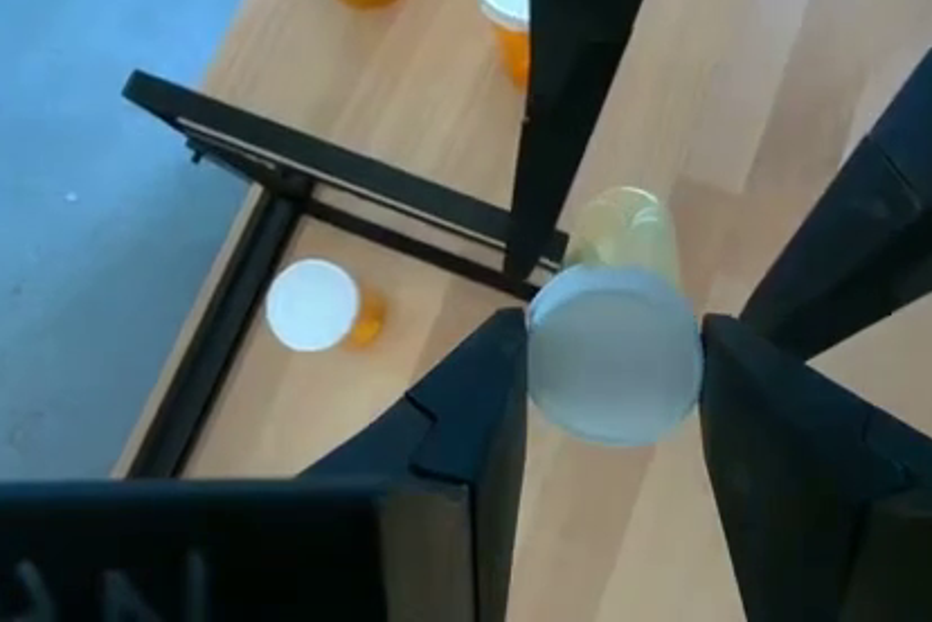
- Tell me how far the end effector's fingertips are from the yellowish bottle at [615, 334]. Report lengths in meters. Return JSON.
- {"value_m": 0.013}
